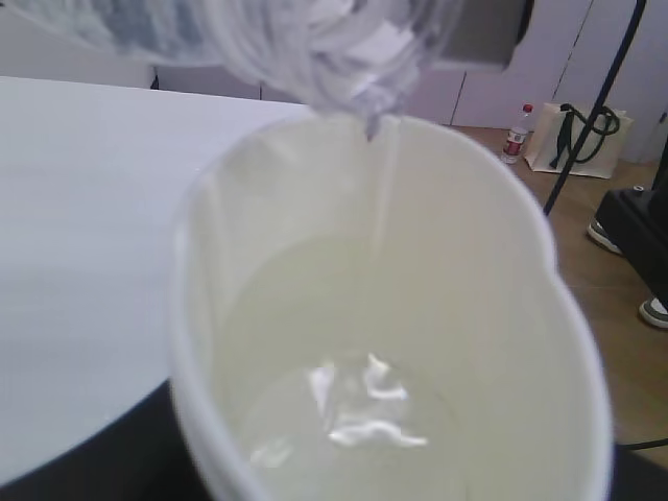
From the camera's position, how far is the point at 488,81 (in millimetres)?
2123

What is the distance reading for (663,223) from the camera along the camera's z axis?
334 millimetres

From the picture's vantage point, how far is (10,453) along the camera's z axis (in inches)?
7.48

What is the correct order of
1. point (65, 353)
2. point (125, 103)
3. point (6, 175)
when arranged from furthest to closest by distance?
point (125, 103), point (6, 175), point (65, 353)

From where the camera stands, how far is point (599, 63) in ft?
6.881

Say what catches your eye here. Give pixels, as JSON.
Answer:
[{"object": "water", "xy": [355, 412]}]

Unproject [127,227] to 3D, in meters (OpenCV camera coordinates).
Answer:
(-0.120, -0.004, 0.299)

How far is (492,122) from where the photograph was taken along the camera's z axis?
7.321 ft

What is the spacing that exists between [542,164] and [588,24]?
55.7 cm

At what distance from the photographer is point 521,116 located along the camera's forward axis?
212.1 cm

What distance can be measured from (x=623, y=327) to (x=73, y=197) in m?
1.475

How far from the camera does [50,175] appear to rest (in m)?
0.328

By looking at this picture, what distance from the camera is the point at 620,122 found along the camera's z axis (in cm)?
201.8

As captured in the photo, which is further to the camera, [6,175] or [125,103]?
[125,103]

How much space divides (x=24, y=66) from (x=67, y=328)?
78.0 centimetres

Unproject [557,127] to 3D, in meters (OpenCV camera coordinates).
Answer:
(0.857, -0.406, 1.983)

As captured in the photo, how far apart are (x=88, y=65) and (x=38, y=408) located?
1.168m

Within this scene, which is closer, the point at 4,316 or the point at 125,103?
the point at 4,316
